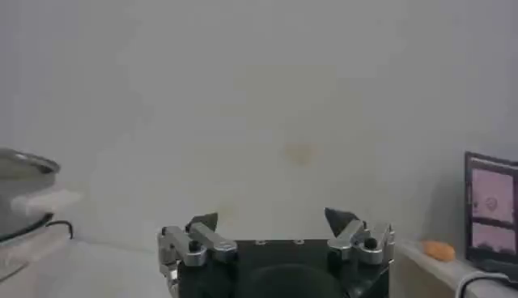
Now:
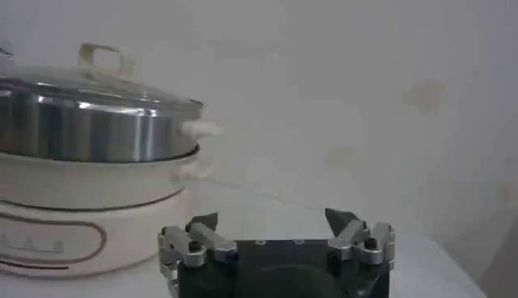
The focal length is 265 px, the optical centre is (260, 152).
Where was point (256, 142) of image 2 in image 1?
[142, 196]
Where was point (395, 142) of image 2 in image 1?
[276, 194]
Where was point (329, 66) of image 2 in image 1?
[214, 125]
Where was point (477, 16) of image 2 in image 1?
[332, 91]
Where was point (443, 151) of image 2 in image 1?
[317, 201]
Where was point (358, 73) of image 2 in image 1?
[240, 132]
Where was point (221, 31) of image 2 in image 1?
[106, 85]
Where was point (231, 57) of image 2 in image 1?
[116, 110]
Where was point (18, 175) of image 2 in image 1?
out of view
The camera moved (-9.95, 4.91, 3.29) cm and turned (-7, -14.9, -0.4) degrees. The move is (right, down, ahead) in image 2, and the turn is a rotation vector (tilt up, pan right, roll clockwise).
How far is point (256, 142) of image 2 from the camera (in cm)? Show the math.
Match in image 1: (142, 196)
Lens distortion: small
With the camera's turn undone = (142, 196) rotated by (7, 14.9, 0.4) degrees = (218, 161)
Parallax in x = 218 - 256 = -38 px
Pixels from centre = 218 - 260 = -42 px
Depth = (focal length × move right - pixels from centre × move ahead) / parallax = (265 × (-9.95) - (-42) × 3.29) / (-38) = (-2636.75 - (-138.18)) / (-38) = -2498.57 / (-38) = 65.8 cm
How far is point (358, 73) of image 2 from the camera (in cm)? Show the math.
Match in image 1: (240, 132)
Lens distortion: small
With the camera's turn undone = (240, 132) rotated by (7, 14.9, 0.4) degrees = (310, 98)
Parallax in x = 310 - 358 = -48 px
Pixels from centre = 310 - 260 = 50 px
Depth = (focal length × move right - pixels from centre × move ahead) / parallax = (265 × (-9.95) - 50 × 3.29) / (-48) = (-2636.75 - 164.5) / (-48) = -2801.25 / (-48) = 58.4 cm
